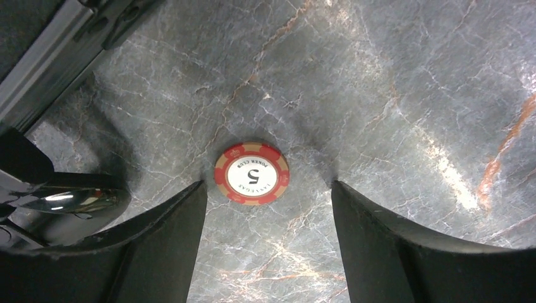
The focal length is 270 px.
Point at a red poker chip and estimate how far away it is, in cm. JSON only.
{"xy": [251, 173], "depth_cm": 14.5}
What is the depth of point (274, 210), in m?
0.162
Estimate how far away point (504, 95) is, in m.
0.125
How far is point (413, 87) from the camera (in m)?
0.123
